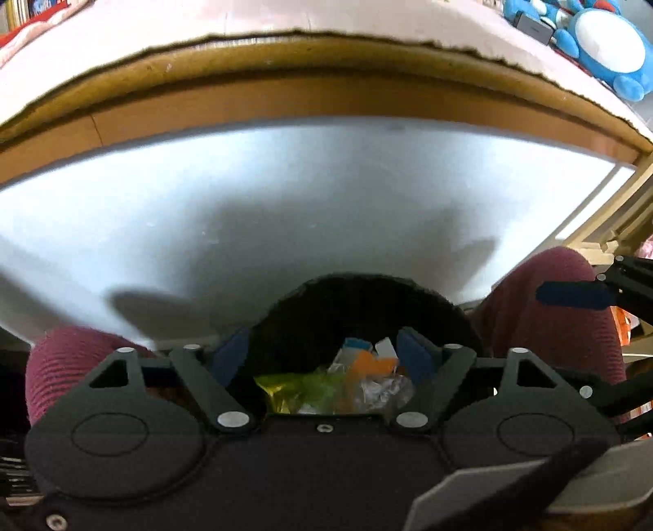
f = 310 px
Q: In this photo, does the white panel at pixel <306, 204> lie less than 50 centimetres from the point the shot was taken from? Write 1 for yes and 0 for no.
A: 1
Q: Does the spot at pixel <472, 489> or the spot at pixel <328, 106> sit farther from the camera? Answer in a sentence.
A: Seen from the camera, of the spot at pixel <472, 489> and the spot at pixel <328, 106> the further one is the spot at pixel <328, 106>.
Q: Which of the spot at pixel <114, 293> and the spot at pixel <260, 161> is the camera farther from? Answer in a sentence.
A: Of the spot at pixel <114, 293> and the spot at pixel <260, 161>, the camera is farther from the spot at pixel <114, 293>.
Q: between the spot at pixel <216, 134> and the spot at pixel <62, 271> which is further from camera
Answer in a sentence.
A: Comparing the spot at pixel <62, 271> and the spot at pixel <216, 134>, the more distant object is the spot at pixel <62, 271>.
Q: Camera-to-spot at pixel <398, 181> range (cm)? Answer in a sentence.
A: The spot at pixel <398, 181> has a depth from the camera of 31.2 centimetres.
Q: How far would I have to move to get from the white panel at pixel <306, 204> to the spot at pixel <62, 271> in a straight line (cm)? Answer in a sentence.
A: The distance from the white panel at pixel <306, 204> to the spot at pixel <62, 271> is 36.1 centimetres.
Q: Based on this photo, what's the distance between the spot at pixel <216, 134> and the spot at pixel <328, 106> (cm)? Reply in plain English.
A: Straight-line distance, the spot at pixel <216, 134> to the spot at pixel <328, 106>: 9.3 centimetres.
